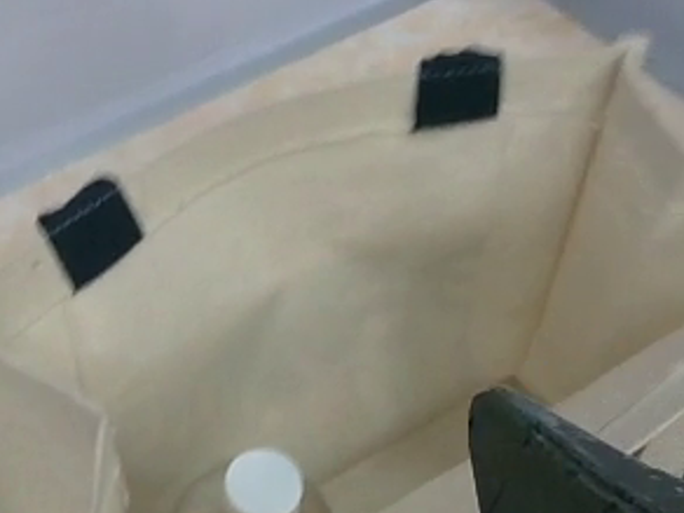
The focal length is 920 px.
Okay, how far behind the surface at <621, 467> does the surface at <254, 322> sit in cm? Reply in plain English.

About 33.1 cm.

Is the surface at <256, 8> less than 200 cm from the camera? Reply YES or NO.

YES

How far off is the surface at <432, 186> from whoever took this picture in cm? Reply in plain English.

Somewhere near 45.3 cm.

Which of the surface at <329, 165> and the surface at <50, 167> is at the front, depth-wise? Reply in plain English.

The surface at <329, 165> is nearer.

